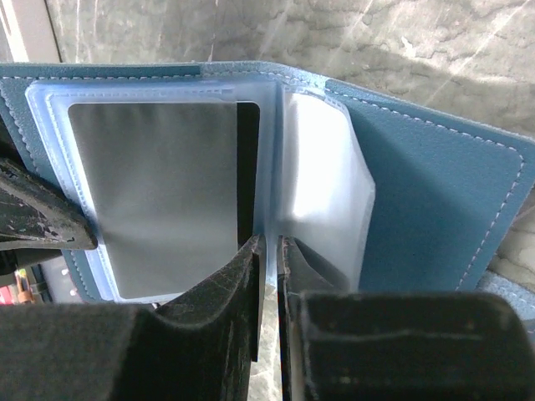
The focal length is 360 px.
(1) Give the lateral move that would center the gripper on the card holder @ column 452, row 170.
Solution: 5.0 cm right, approximately.
(2) What distance is the card holder @ column 452, row 170 from the camera at?
Solution: Close to 9.7 cm.
